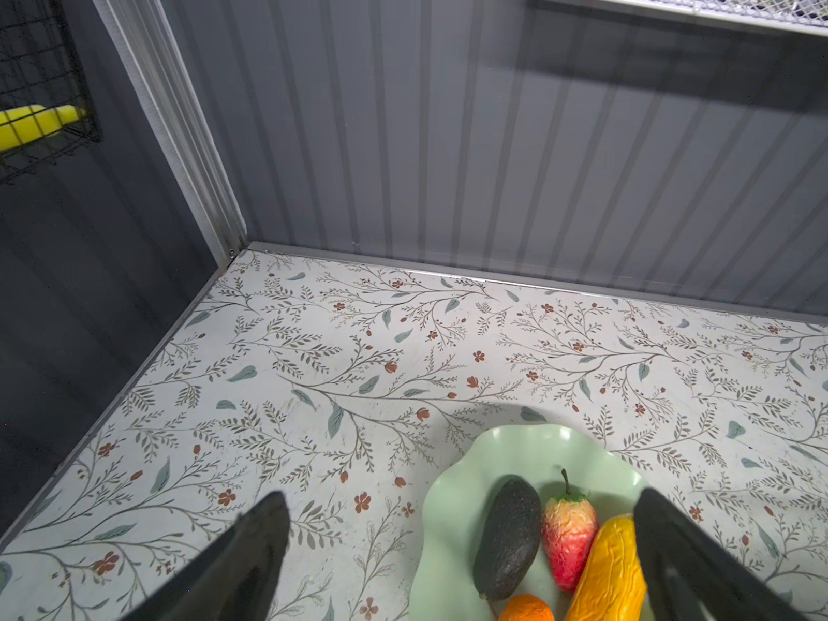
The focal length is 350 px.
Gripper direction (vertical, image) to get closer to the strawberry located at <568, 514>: down.
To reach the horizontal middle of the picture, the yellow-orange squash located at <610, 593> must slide left.
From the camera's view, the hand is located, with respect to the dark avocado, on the left.
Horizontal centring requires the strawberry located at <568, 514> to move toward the left.
